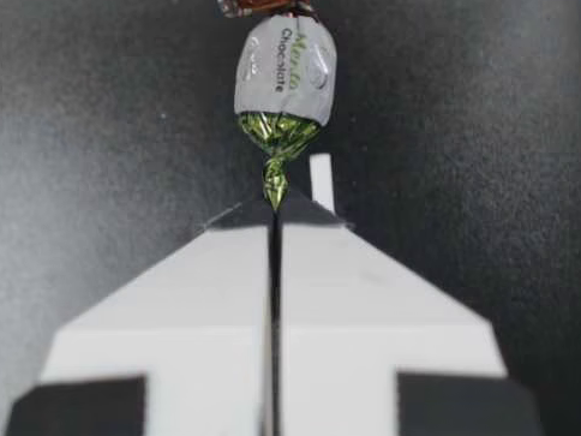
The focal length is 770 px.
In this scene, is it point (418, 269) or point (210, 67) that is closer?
point (418, 269)

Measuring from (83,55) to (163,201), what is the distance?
3.49 inches

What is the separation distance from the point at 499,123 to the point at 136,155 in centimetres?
17.0

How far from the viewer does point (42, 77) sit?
0.38 meters

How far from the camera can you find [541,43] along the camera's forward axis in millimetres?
365

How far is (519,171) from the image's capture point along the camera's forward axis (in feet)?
1.14

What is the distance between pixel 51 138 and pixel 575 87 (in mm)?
248

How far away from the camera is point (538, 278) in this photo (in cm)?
33.4

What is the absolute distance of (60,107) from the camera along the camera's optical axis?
1.215 ft

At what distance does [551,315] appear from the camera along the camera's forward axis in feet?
1.08

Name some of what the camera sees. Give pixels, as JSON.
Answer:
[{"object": "candy", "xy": [287, 64]}]

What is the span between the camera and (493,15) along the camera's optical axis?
371mm

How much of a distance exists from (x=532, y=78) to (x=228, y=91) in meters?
0.14

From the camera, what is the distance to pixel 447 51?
0.37 m

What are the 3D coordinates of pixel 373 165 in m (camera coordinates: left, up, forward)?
(-0.038, 0.024, 0.352)

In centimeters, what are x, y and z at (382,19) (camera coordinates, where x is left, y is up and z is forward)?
(-4.5, 9.6, 37.3)

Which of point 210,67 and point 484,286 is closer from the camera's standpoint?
point 484,286
